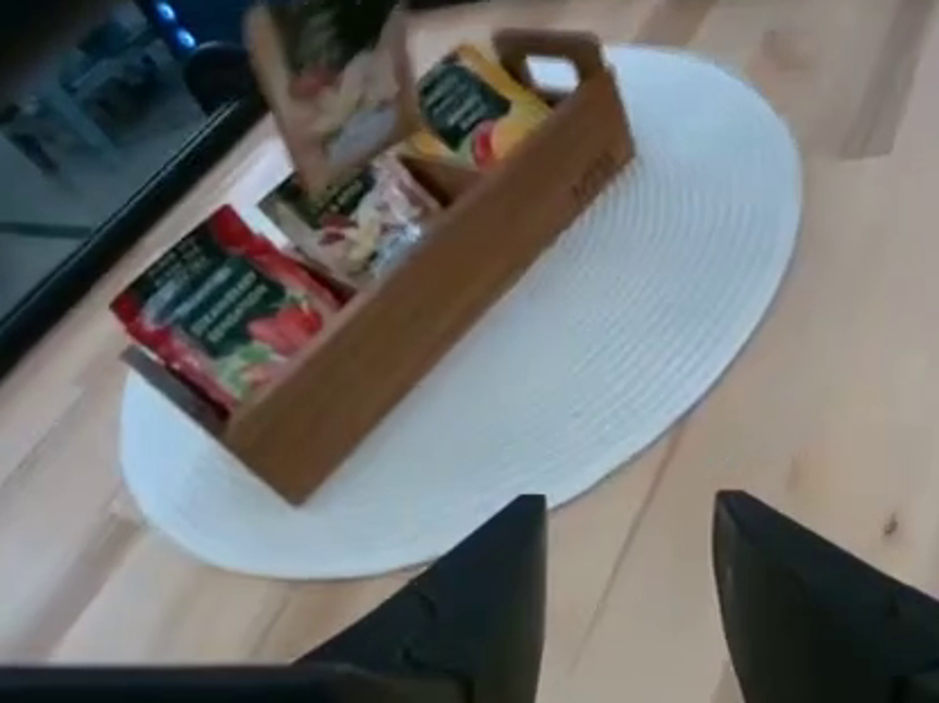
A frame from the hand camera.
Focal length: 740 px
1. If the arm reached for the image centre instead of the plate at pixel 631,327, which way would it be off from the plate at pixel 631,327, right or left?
left
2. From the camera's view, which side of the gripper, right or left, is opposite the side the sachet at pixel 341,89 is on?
right
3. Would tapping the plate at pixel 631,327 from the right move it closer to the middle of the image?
yes
